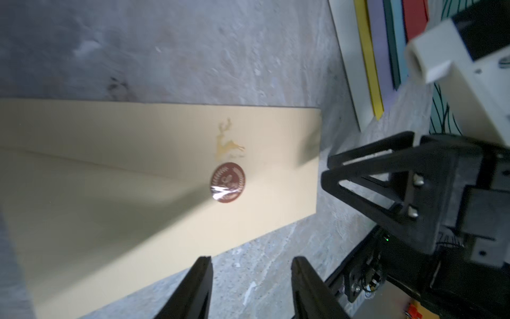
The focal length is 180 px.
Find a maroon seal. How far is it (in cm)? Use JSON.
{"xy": [227, 182], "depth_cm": 14.1}
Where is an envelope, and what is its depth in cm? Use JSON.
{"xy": [138, 165], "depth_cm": 10.6}
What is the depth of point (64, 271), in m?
0.096
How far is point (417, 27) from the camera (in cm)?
26.2
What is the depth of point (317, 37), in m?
0.166
